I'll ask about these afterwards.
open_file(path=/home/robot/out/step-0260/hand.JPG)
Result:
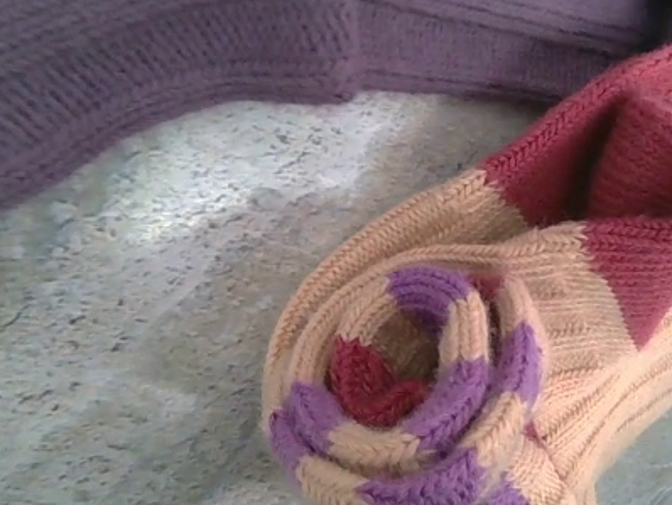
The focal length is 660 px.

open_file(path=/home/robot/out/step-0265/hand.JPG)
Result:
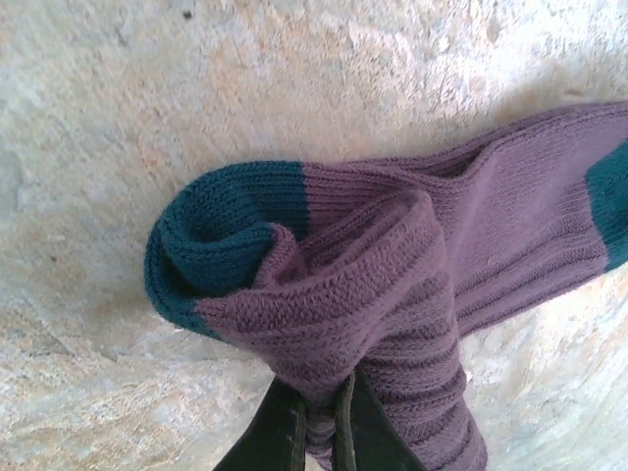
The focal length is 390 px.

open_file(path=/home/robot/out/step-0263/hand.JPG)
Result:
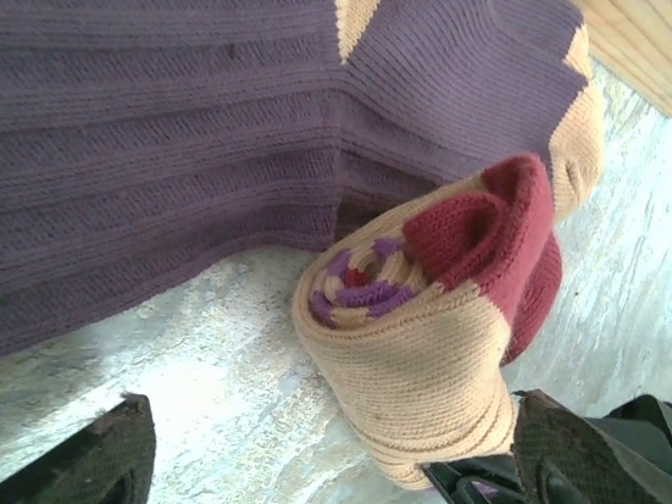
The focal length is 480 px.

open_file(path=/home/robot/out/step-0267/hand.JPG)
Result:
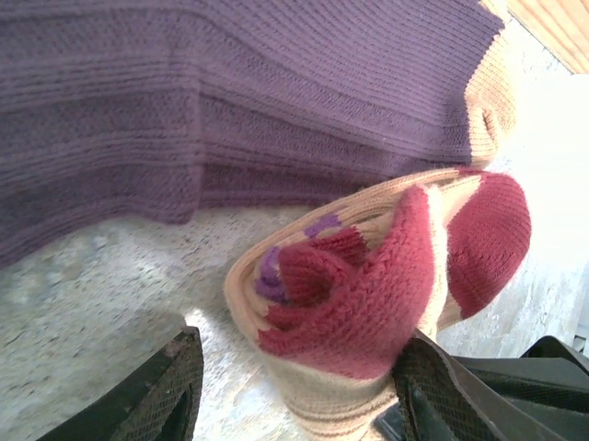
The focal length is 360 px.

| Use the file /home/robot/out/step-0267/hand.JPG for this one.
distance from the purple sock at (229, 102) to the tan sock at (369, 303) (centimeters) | 5.2 |
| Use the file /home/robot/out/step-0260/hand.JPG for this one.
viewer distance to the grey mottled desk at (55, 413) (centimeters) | 8.6 |
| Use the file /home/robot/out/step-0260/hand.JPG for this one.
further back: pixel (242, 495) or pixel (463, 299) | pixel (242, 495) |
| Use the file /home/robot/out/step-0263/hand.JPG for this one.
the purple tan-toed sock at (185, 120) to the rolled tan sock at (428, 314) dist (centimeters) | 6.6 |
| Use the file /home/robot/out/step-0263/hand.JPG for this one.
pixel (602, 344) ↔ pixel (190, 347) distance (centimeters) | 28.5 |
